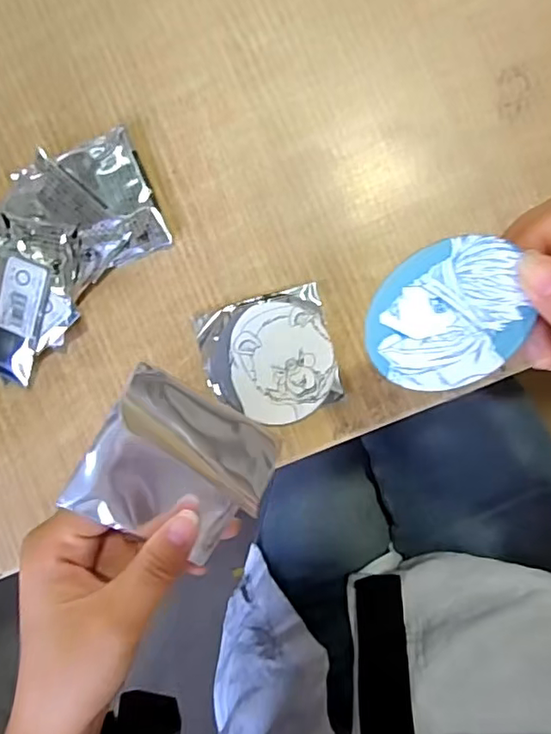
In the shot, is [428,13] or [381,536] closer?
[428,13]

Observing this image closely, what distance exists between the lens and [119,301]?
12.11 inches

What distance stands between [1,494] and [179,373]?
0.12 metres

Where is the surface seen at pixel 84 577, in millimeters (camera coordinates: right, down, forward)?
(-79, 87, 235)

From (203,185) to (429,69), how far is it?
0.14 m

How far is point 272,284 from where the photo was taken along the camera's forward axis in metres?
0.30

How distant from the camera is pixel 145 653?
980 mm

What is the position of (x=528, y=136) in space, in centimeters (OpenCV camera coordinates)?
(13.2, -12.1, 29.3)

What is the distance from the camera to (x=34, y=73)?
307mm

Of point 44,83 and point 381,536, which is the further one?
point 381,536

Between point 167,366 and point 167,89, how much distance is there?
151 mm

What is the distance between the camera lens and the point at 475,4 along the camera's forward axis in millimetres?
293

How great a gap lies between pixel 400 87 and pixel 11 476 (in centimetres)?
29.9

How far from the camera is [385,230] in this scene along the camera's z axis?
296mm

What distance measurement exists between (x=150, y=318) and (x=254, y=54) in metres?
0.15

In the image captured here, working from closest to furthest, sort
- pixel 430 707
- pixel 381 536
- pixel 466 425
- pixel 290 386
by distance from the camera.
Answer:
1. pixel 290 386
2. pixel 430 707
3. pixel 466 425
4. pixel 381 536

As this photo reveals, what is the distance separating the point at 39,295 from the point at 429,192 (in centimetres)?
20.9

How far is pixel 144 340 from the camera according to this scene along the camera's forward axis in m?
0.31

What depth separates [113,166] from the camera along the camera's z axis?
0.29 meters

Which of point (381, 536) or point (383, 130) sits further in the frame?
point (381, 536)

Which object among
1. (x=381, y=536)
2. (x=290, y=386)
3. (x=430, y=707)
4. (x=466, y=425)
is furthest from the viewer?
(x=381, y=536)

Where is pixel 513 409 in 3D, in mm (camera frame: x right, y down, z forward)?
(171, 30, 407)

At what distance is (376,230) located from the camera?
297 millimetres
